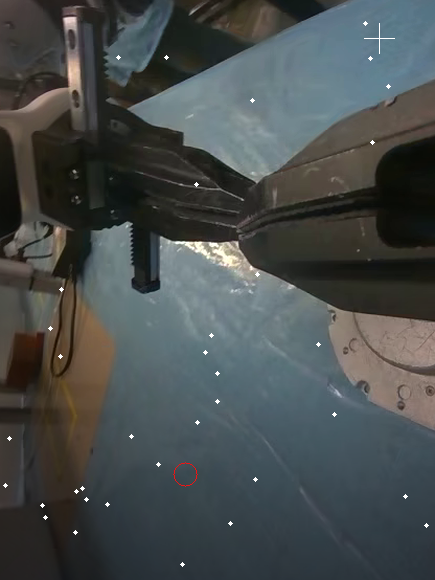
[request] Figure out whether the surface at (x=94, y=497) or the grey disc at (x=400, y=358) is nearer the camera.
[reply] Going with the grey disc at (x=400, y=358).
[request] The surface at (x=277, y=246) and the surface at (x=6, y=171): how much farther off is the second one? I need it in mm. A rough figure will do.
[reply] 66 mm farther.
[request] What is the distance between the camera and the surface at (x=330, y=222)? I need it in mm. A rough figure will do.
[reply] That's 66 mm.
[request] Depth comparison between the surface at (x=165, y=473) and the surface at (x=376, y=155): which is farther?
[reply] The surface at (x=165, y=473) is the more distant one.
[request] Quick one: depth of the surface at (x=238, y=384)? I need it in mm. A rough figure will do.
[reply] About 301 mm from the camera.
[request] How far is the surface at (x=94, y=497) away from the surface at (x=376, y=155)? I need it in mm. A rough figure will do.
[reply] They're about 559 mm apart.
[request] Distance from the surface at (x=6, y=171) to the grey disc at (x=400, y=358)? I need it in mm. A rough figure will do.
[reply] About 162 mm.
